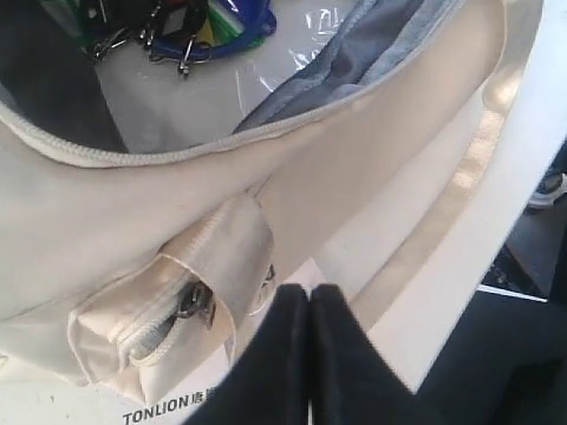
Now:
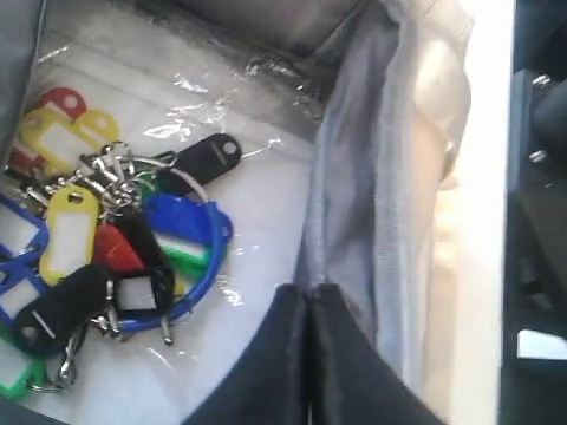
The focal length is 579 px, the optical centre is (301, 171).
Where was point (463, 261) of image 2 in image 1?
[540, 95]
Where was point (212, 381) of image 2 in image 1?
[298, 30]
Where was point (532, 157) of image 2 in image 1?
out of view
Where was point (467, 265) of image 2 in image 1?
[542, 99]
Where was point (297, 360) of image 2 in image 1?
on the gripper
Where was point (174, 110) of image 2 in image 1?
out of view
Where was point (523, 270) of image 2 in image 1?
out of view
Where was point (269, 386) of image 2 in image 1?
on the gripper
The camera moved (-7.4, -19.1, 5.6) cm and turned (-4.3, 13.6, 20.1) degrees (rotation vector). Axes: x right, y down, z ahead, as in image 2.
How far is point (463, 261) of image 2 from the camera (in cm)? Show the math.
Match in image 1: (540, 95)
Lens distortion: small
With the camera's turn undone = (540, 95) rotated by (4.3, -13.6, -20.1) degrees = (351, 5)
Shift in y = 5 - 261 = -256 px
Pixels from centre = 5 - 171 = -166 px
Depth = (focal length * move down - pixels from centre * move ahead) / shift = (579 * (-19.1) - (-166) * 5.6) / (-256) = (-11058.9 - (-929.6)) / (-256) = -10129.3 / (-256) = 39.6 cm
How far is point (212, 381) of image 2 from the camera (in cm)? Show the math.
Match in image 1: (298, 30)
Lens distortion: small
With the camera's turn undone = (298, 30) rotated by (4.3, -13.6, -20.1) degrees = (99, 12)
Shift in y = 12 - 381 = -369 px
Pixels from centre = 12 - 171 = -159 px
Depth = (focal length * move down - pixels from centre * move ahead) / shift = (579 * (-19.1) - (-159) * 5.6) / (-369) = (-11058.9 - (-890.4)) / (-369) = -10168.5 / (-369) = 27.6 cm
